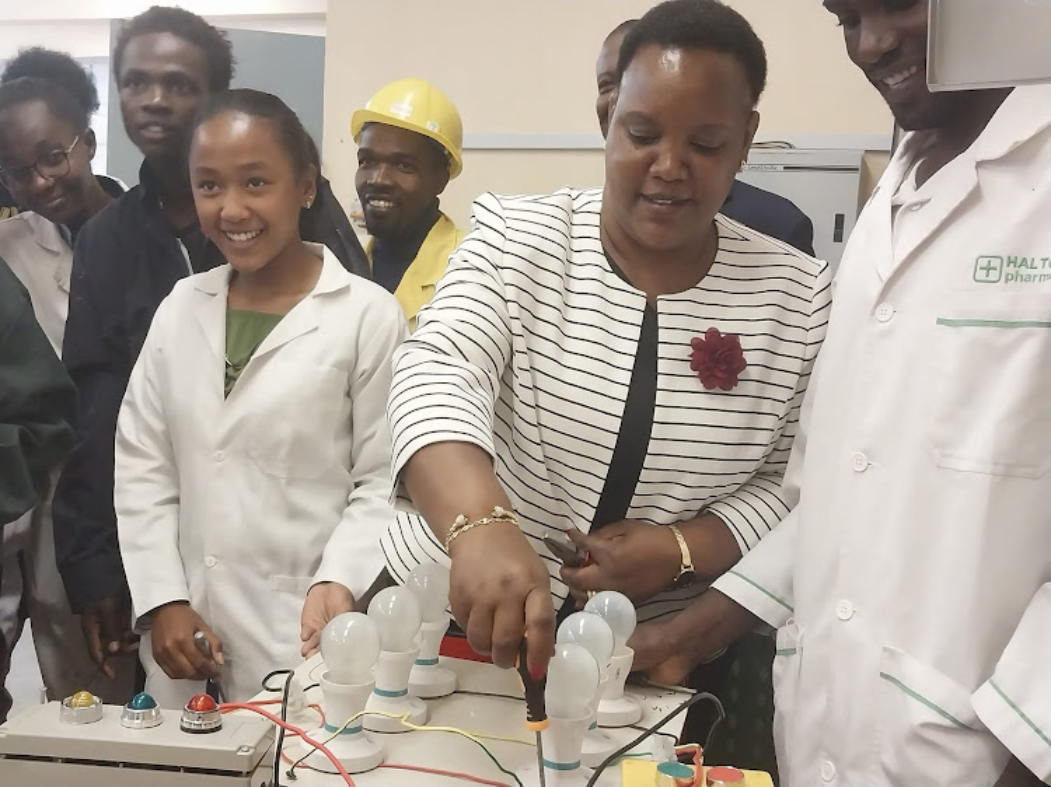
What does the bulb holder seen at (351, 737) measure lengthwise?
0.3 feet
